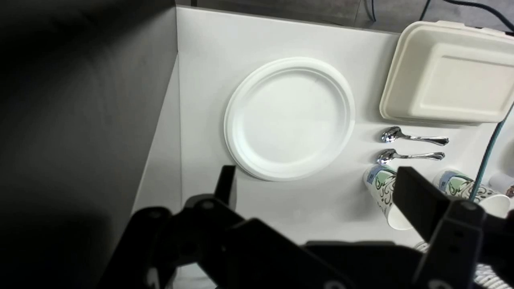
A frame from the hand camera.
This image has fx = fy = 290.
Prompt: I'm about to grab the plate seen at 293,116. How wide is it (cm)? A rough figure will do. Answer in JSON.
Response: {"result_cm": 22}

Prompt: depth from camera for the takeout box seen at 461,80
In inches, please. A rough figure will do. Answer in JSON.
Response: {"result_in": 18}

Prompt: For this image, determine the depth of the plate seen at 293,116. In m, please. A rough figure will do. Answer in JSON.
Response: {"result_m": 0.49}

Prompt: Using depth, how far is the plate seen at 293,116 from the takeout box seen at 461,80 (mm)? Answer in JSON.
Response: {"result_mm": 258}

